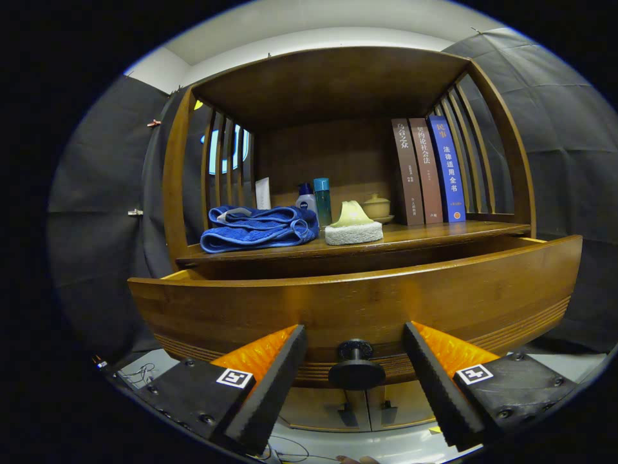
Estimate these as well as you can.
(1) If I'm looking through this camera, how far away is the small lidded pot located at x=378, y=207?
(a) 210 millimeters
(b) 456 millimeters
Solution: b
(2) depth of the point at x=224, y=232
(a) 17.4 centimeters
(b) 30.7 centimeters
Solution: b
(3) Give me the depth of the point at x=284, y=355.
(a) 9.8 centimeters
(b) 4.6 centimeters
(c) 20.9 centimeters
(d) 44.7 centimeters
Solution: a
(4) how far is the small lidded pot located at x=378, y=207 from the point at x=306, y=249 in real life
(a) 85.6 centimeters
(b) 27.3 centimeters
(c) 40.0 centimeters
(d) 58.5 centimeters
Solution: b
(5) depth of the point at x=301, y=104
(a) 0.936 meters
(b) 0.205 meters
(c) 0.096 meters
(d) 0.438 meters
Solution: d
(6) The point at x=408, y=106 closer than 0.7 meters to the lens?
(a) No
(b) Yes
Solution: b
